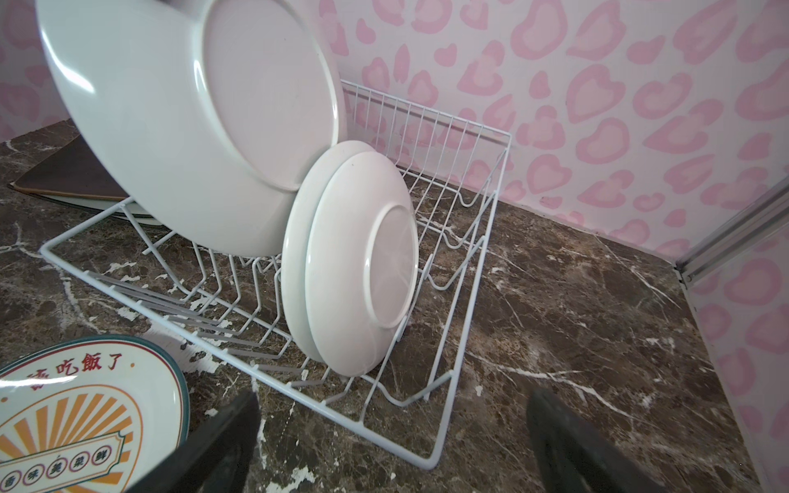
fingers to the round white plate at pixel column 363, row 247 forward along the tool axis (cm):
13
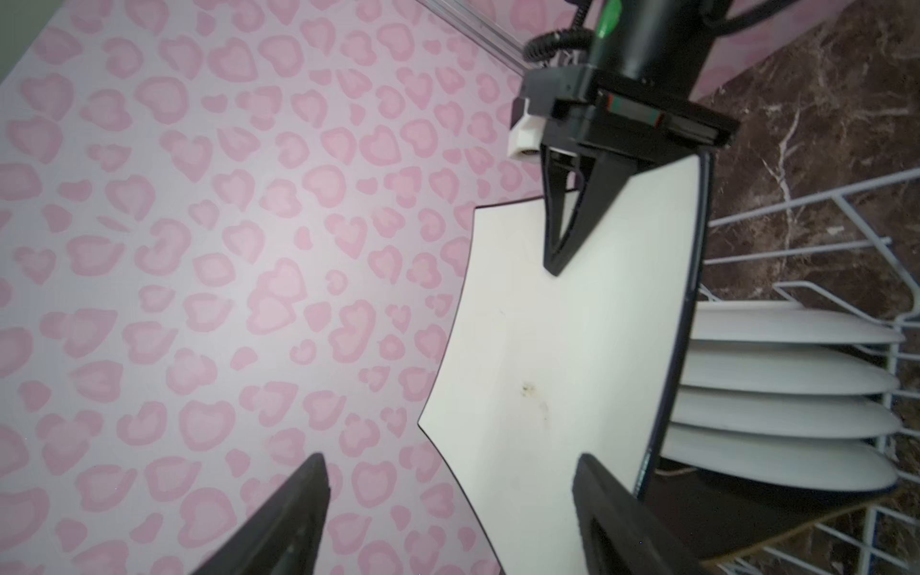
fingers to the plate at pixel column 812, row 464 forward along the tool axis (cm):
5
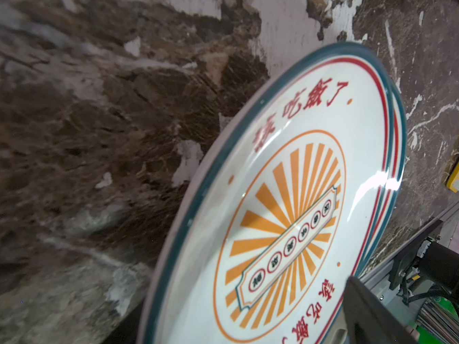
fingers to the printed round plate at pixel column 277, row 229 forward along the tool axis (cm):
3
